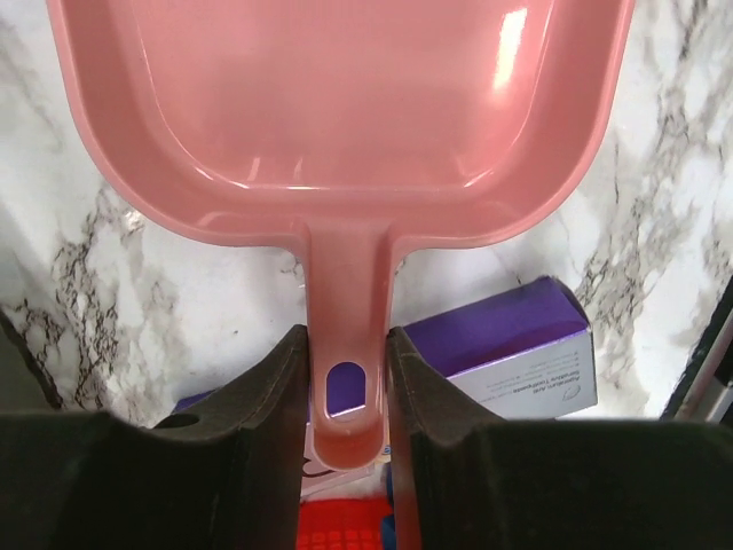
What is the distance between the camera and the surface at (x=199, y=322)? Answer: 19.5 cm
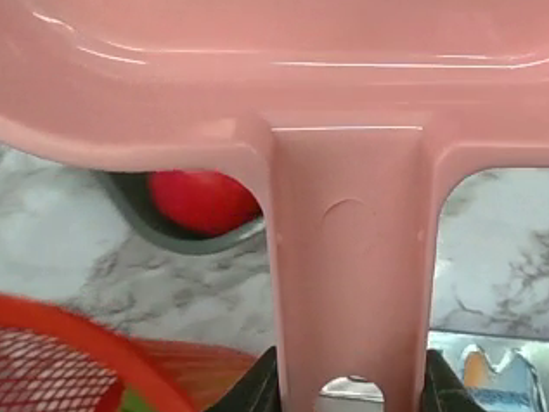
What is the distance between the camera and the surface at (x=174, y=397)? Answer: 24.7 cm
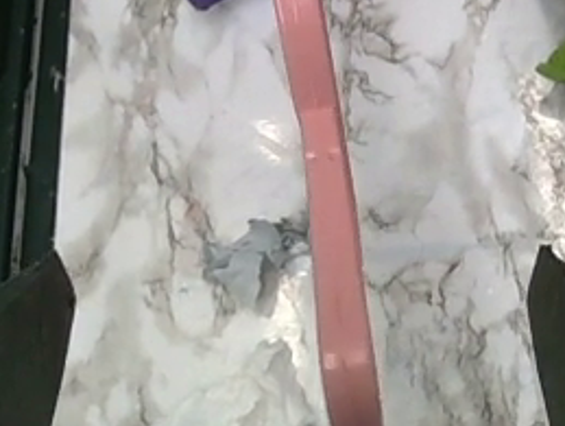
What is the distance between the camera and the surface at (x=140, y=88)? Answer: 56.0 cm
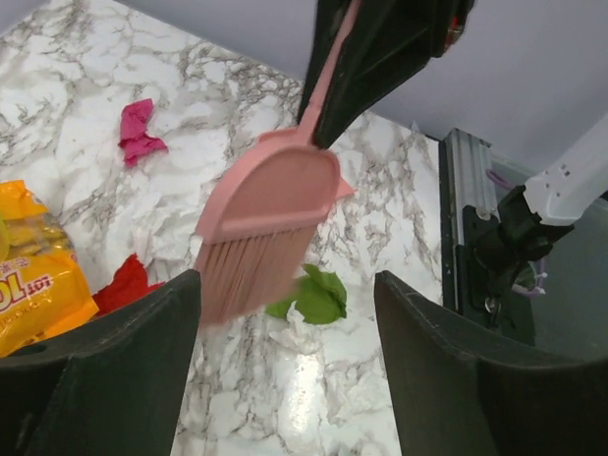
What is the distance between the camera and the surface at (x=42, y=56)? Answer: 53.8 cm
